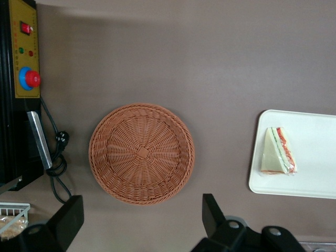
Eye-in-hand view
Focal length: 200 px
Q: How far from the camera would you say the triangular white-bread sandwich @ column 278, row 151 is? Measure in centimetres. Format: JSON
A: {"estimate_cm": 58.2}
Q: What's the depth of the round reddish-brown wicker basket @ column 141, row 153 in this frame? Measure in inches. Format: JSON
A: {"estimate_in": 23.9}
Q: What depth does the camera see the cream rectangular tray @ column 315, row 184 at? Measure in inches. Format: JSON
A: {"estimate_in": 25.6}
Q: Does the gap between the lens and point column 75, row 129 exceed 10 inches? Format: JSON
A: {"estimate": true}
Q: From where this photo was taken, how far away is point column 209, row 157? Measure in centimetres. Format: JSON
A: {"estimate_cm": 63.1}
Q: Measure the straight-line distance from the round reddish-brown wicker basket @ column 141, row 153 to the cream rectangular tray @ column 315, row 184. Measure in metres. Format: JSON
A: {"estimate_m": 0.564}
